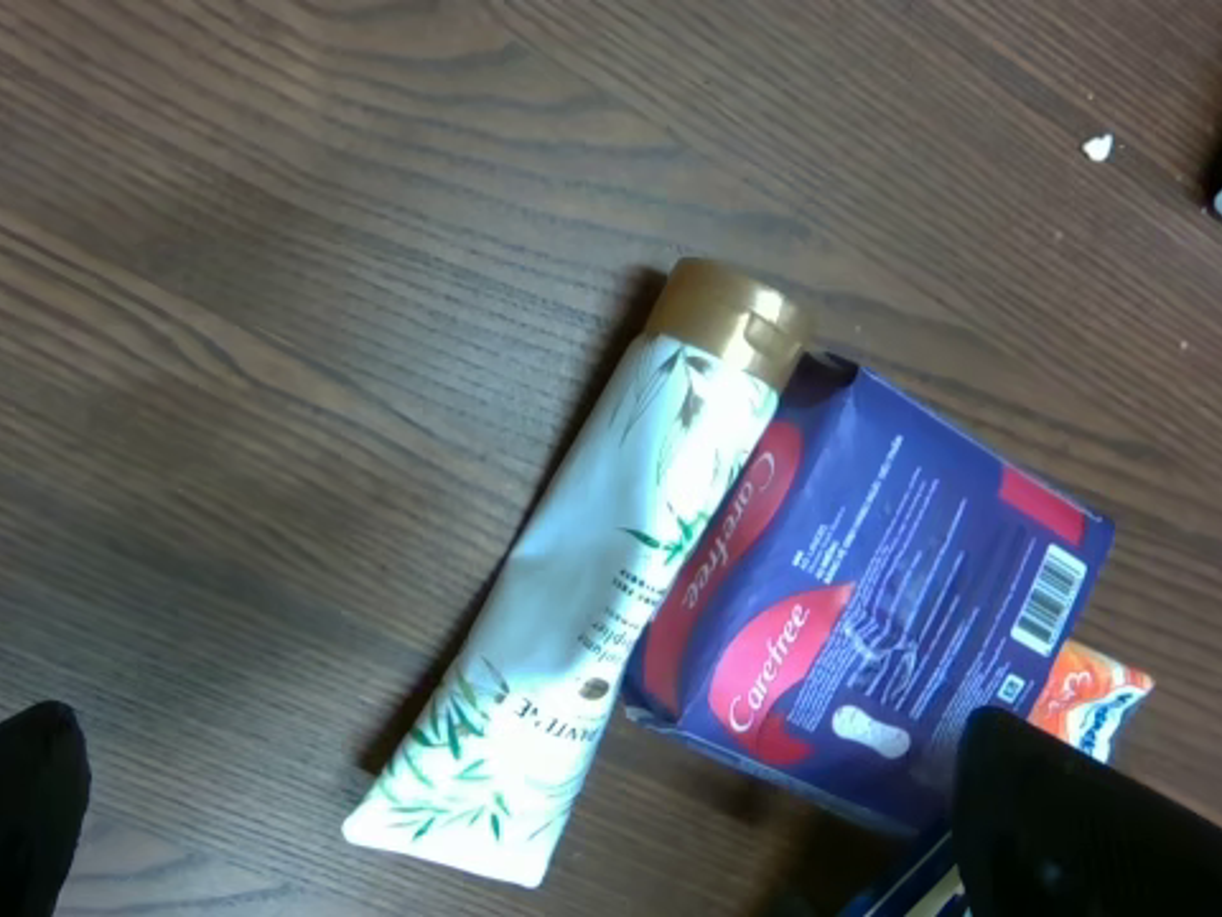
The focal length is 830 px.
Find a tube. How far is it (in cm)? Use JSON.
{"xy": [467, 806], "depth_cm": 26.0}
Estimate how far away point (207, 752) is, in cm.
26.7
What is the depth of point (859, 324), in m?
0.297
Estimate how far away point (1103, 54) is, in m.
0.305
